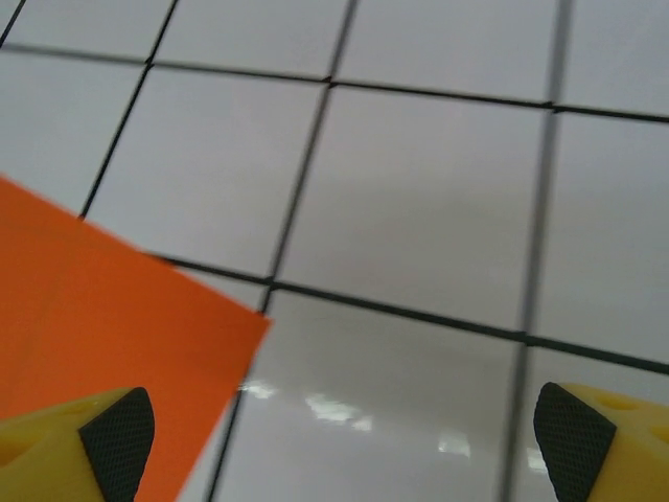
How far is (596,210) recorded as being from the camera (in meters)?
0.16

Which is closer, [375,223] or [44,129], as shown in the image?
[375,223]

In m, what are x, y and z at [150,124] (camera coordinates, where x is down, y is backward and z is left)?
(-0.065, -0.204, 0.091)

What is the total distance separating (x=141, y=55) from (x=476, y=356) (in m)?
0.22

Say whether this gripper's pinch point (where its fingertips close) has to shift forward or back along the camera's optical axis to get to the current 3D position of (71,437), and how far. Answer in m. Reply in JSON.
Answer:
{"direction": "back", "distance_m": 0.025}

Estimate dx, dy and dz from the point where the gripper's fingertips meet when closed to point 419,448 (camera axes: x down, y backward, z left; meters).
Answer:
(0.033, -0.052, -0.028)

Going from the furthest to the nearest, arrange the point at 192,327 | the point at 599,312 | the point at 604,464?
the point at 192,327, the point at 599,312, the point at 604,464

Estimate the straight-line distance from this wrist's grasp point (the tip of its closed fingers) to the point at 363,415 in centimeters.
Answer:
6.3

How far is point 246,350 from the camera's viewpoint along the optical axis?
16.4cm

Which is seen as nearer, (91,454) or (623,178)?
(91,454)

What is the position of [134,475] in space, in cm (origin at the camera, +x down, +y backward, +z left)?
(4.7, -8.7, 4.3)

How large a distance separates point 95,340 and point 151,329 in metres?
0.03

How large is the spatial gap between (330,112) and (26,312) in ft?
0.54

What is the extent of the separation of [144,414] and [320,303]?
8.4 centimetres

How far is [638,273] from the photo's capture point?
0.494ft

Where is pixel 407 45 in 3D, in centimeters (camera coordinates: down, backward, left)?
(-10.0, -19.5, -3.5)

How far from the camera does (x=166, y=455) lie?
0.16 metres

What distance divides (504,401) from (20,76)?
0.29m

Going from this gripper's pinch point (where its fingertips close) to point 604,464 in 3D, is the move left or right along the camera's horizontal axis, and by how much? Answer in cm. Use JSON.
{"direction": "right", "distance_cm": 4.4}

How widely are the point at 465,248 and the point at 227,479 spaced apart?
12.5cm

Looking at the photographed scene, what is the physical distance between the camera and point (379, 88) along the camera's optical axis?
0.624 feet

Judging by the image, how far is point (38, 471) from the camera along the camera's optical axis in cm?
6.1

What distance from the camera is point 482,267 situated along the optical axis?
16.0 centimetres

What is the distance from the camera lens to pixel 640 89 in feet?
0.56

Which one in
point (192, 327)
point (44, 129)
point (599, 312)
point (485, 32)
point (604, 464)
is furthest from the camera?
point (44, 129)

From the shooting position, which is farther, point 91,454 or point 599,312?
point 599,312

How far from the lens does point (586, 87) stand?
0.17 meters
